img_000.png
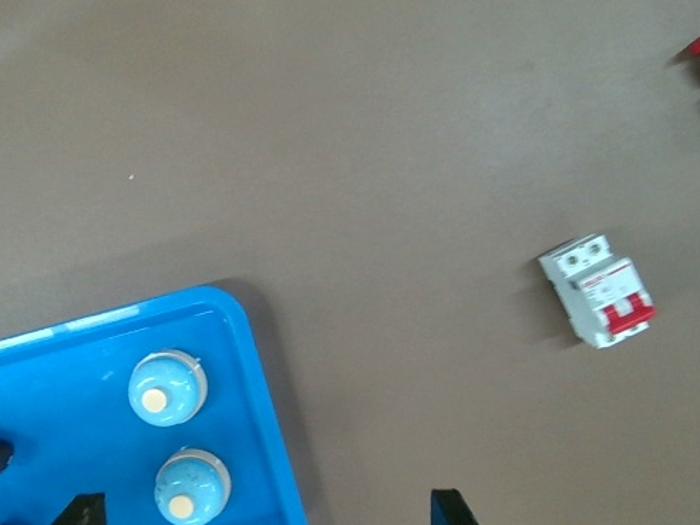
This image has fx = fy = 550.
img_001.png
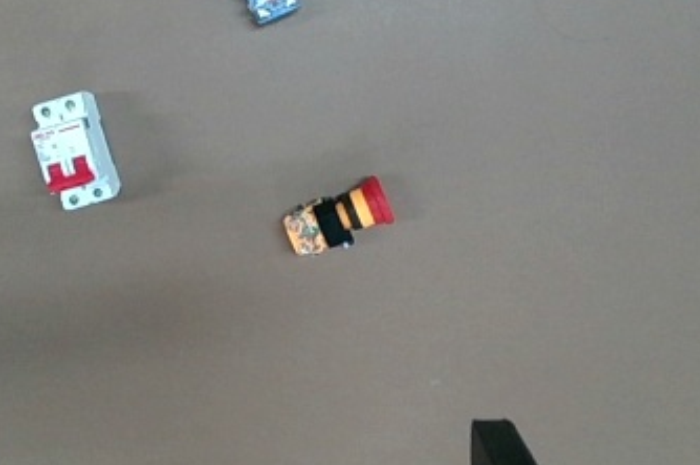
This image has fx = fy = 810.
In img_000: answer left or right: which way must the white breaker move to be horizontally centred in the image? left
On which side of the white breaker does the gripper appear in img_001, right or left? right
